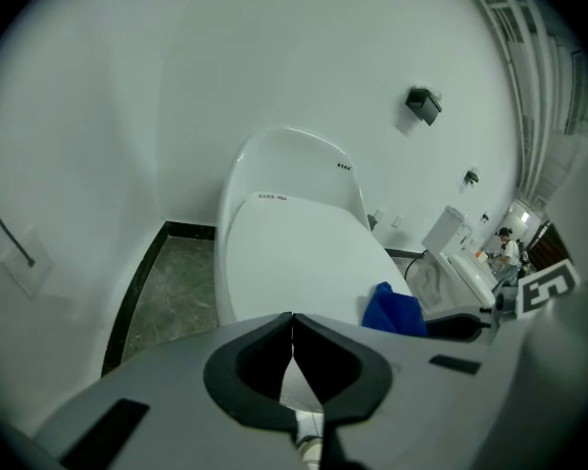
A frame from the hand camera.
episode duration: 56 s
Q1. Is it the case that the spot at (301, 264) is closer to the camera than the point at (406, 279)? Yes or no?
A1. Yes.

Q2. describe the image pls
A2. A wide-angle gripper view shows dark gripper fingers in front of a smooth white chair-like object, with a blue cloth to the right, pale walls and a person in the far background.

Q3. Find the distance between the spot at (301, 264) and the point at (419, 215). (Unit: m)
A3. 1.384

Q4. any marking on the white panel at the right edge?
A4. Yes, it has a dark square marker with a blocky white pattern on it.

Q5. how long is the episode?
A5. The episode is 56 s long.

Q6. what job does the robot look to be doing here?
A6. It looks like it's handling or wiping with a blue cloth at a white surface, though the exact task isn't certain.

